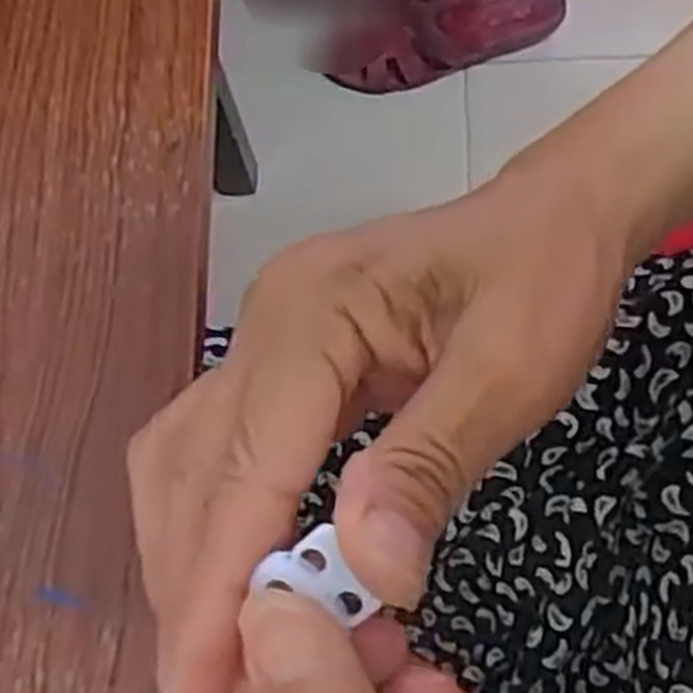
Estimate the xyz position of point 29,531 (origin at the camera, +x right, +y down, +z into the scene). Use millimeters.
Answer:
(-98, 57, 315)

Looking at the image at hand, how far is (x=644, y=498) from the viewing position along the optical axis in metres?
0.39

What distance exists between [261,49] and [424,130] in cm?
16.7

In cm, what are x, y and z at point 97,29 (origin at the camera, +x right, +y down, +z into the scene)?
(-9.0, -11.5, 36.3)

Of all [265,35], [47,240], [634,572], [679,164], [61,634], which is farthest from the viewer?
[265,35]

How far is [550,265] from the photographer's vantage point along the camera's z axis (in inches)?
8.60

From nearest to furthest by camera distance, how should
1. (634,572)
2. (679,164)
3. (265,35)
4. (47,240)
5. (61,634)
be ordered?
1. (679,164)
2. (61,634)
3. (47,240)
4. (634,572)
5. (265,35)

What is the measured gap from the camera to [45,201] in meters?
0.34

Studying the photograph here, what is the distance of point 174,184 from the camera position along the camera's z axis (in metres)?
0.34

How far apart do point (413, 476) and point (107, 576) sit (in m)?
0.15

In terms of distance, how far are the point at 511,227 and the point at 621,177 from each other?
3.7cm

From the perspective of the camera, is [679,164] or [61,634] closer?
[679,164]

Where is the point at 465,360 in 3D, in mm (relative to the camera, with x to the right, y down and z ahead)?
(24, 3, 205)

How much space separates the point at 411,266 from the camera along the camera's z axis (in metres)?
0.21

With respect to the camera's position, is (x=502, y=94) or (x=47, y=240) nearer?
(x=47, y=240)

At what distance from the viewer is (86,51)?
0.36 meters

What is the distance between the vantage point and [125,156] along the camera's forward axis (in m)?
0.35

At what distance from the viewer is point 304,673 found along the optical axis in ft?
0.61

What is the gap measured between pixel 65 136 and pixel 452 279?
0.636 feet

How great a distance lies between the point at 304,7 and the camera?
0.89 meters

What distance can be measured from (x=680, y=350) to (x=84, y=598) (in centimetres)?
25.2

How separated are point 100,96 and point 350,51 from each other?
1.908ft

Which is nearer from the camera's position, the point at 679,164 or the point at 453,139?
the point at 679,164
